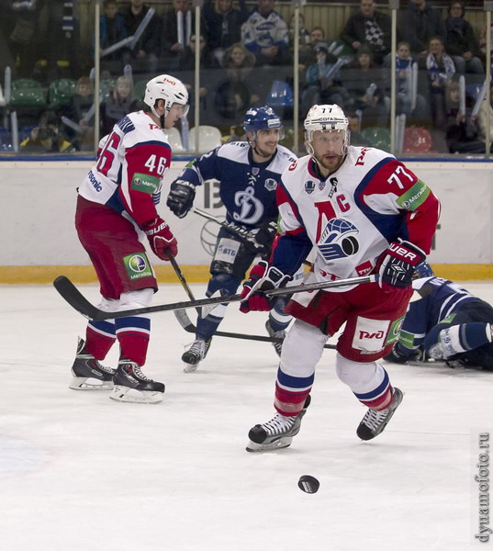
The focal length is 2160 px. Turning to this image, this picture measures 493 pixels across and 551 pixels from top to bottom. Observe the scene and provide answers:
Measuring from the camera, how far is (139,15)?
15.0 m

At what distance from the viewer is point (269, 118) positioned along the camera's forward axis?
8.80 meters

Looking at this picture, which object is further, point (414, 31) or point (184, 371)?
point (414, 31)

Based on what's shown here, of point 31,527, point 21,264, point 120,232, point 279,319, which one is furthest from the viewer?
point 21,264

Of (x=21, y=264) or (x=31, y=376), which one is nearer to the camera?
(x=31, y=376)

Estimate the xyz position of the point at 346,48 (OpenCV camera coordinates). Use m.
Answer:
(0.72, -1.63, 15.53)

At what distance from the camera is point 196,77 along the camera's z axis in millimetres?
14797

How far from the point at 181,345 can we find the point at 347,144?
4286 mm

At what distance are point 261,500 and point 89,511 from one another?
0.43 meters

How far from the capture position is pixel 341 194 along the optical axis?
582 centimetres

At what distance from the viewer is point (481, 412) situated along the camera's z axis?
714 cm

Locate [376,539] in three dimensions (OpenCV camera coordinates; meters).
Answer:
(0.27, 0.54, 4.41)

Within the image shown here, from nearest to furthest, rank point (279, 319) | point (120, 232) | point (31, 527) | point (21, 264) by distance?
point (31, 527)
point (120, 232)
point (279, 319)
point (21, 264)

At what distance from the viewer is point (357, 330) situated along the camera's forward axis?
586 cm

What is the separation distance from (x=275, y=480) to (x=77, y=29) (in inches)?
376

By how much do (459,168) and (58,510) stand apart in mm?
10073

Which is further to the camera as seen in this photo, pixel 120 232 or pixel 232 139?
pixel 232 139

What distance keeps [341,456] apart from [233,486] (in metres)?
0.67

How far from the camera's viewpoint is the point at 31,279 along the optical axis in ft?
45.9

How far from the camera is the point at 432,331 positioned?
8547mm

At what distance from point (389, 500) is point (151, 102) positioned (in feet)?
10.3

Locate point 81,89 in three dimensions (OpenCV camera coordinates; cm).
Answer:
(-112, -126, 1466)

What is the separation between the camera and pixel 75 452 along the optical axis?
5996 mm
